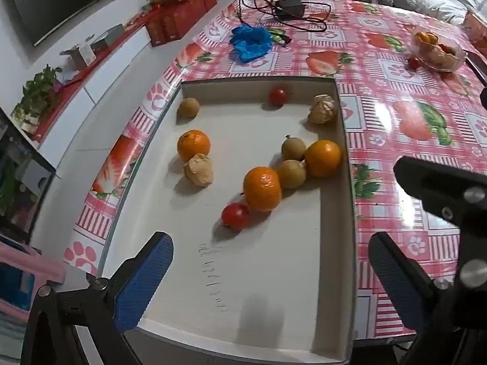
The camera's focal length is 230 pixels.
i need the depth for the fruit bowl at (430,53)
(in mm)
That's 302mm.
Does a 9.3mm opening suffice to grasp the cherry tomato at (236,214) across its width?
no
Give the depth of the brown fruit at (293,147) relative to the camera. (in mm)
About 213mm from the camera.
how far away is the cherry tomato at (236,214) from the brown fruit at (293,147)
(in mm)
Roughly 80mm in a straight line.
